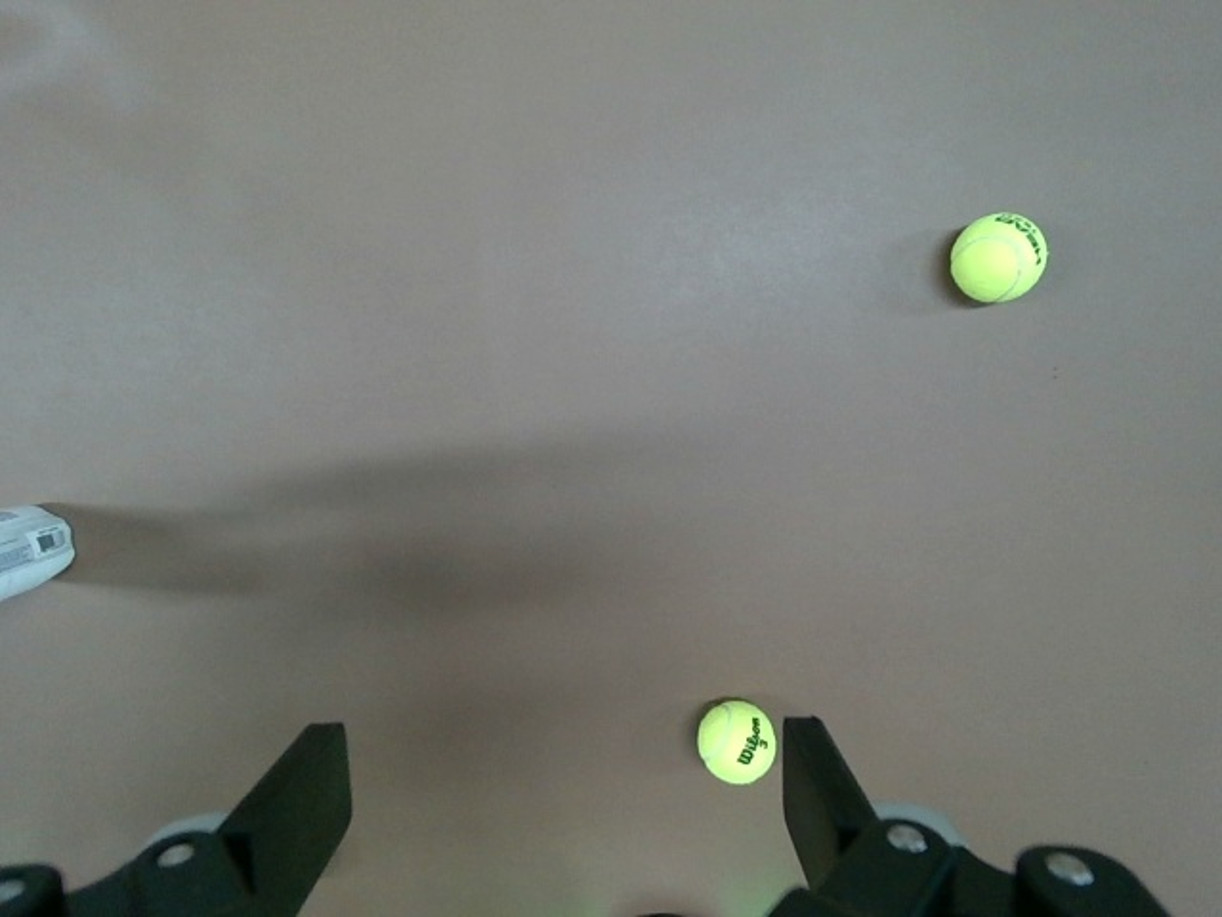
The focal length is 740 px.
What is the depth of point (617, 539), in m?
0.66
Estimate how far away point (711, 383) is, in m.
0.63
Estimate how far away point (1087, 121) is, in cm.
57.6
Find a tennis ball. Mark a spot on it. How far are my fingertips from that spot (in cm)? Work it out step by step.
Where the fingertips would meet: pixel (567, 730), depth ~ 16.4 cm
Tennis ball: pixel (736, 740), depth ~ 62.3 cm
Ahead = object depth - fingertip depth = 62.3 - 16.4 = 45.9 cm
Right of the fingertips ~ 11.2 cm
Down from the fingertips ~ 17.6 cm
Straight-line distance = sqrt(ahead**2 + right**2 + down**2) = sqrt(45.9**2 + 11.2**2 + 17.6**2) = 50.4 cm
